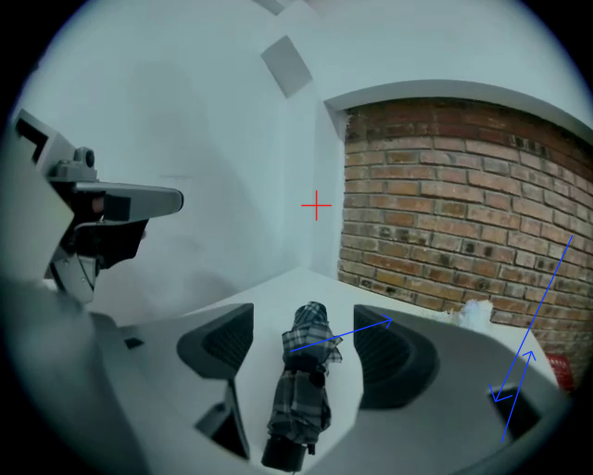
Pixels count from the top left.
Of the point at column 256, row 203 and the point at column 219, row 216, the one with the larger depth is the point at column 256, row 203.
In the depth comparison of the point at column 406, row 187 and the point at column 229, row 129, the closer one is the point at column 229, row 129.
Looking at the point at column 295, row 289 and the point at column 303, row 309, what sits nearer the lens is the point at column 303, row 309.
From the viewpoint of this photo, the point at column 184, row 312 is 310 mm away.
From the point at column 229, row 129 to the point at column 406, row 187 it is 632 mm.
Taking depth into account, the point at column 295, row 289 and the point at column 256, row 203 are 313 mm apart.
